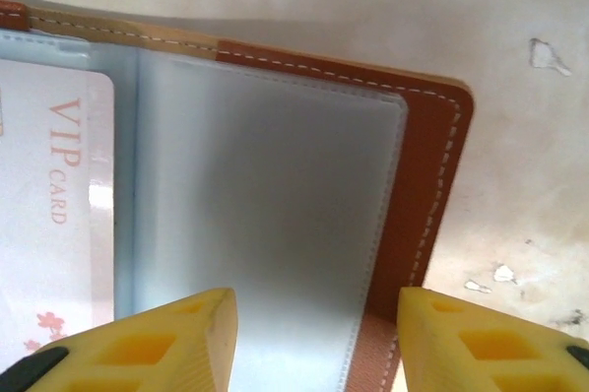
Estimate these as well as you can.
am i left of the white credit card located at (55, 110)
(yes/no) No
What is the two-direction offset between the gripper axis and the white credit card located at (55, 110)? 5.8 centimetres left; 4.5 centimetres up
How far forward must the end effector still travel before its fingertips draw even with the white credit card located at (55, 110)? About 1.2 centimetres
